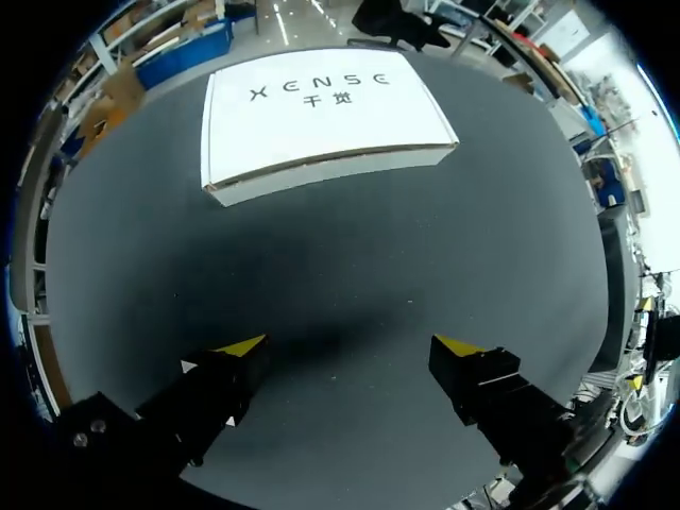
Input: the depth at the box at column 320, row 115? Report lengths in cm. Just the number.
Output: 15.0
Input: Depth reading at the surface at column 209, row 170? Report lengths in cm. Just the number.
Output: 13.0
Input: I need to know which is nearer the camera, the surface at column 475, row 116 or the surface at column 275, row 271.
Output: surface at column 275, row 271
Input: What's the z-distance of the surface at column 289, row 160 from the camera? Report lengths in cm. Just the number.
Output: 14.2
